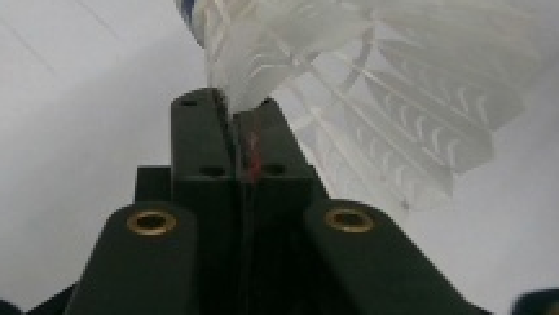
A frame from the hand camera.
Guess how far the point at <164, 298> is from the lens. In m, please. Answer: Around 0.062 m.
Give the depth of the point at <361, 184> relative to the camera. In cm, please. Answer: Around 14.0 cm.
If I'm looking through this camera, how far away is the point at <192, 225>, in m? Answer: Around 0.077 m.
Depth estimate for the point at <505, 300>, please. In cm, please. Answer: Around 21.4 cm.
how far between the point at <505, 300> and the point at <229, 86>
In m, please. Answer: Around 0.151 m.
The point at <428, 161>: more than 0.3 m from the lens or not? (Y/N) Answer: N.
